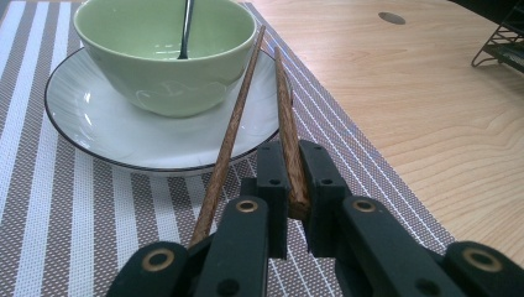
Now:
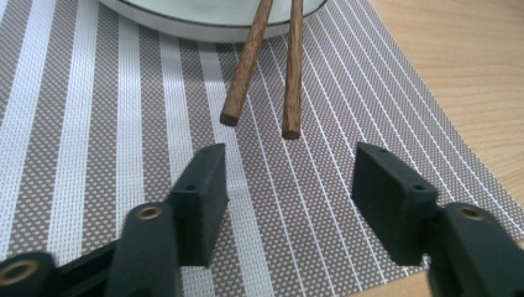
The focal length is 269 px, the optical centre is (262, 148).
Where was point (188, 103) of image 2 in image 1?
[180, 234]
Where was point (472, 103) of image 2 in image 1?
[434, 173]
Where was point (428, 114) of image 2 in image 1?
[395, 195]
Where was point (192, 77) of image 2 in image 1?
[181, 205]
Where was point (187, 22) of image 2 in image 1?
[171, 171]
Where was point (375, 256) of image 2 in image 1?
out of view
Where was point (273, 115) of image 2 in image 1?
hidden
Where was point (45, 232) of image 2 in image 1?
out of view
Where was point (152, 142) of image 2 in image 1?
hidden
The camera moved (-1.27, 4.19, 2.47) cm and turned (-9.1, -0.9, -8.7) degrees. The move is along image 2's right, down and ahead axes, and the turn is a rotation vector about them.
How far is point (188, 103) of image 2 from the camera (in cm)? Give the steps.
Match in image 1: (180, 234)
Lens distortion: small
Corrected for the turn = (180, 234) rotated by (9.1, 0.9, 8.7) degrees = (179, 176)
Shift in y = 176 - 103 = 73 px
Pixels from centre = 176 - 148 = 28 px
Depth = (focal length * move down - pixels from centre * move ahead) / shift = (269 * 4.19 - 28 * 2.47) / 73 = (1127.11 - 69.16) / 73 = 1057.95 / 73 = 14.5 cm
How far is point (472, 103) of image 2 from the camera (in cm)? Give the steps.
Match in image 1: (434, 173)
Lens distortion: small
Corrected for the turn = (434, 173) rotated by (9.1, 0.9, 8.7) degrees = (436, 156)
Shift in y = 156 - 103 = 53 px
Pixels from centre = 156 - 148 = 8 px
Depth = (focal length * move down - pixels from centre * move ahead) / shift = (269 * 4.19 - 8 * 2.47) / 53 = (1127.11 - 19.76) / 53 = 1107.35 / 53 = 20.9 cm
